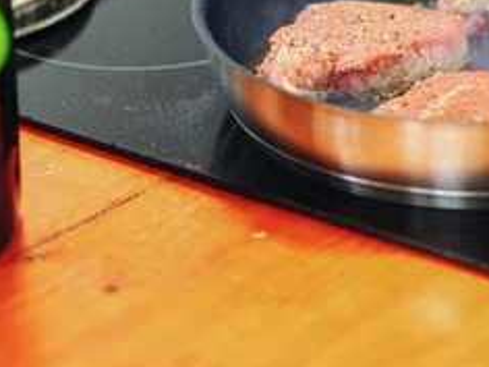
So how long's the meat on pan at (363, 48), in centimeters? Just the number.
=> 11
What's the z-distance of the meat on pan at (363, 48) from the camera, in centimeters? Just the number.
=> 126
